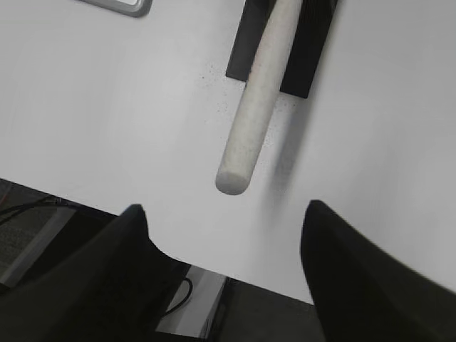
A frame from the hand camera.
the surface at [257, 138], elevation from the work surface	148 millimeters.
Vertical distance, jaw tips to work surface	213 millimeters.
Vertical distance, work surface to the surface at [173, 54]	0 millimeters.
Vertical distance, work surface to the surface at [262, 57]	145 millimeters.
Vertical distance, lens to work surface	331 millimeters.
